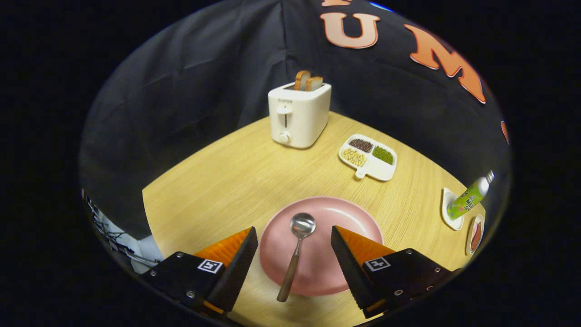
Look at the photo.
**Question:** Need to know if the pink plate @ x=345, y=218 is further from the camera than the white toaster @ x=297, y=116. Return a boolean.
**Answer:** false

**Question:** Need to know if pixel x=238, y=253 is further from the camera than the spoon @ x=295, y=254. Return a boolean.
**Answer:** false

**Question:** Need to know if pixel x=395, y=88 is further from the camera than pixel x=413, y=215. Return a boolean.
**Answer:** true

**Question:** Need to know if pixel x=255, y=174 is further from the camera than pixel x=271, y=204. Return a boolean.
**Answer:** true

**Question:** what is distance of pixel x=348, y=74 to the camera
Answer in cm. Leave out the unit.
**Answer:** 50.8

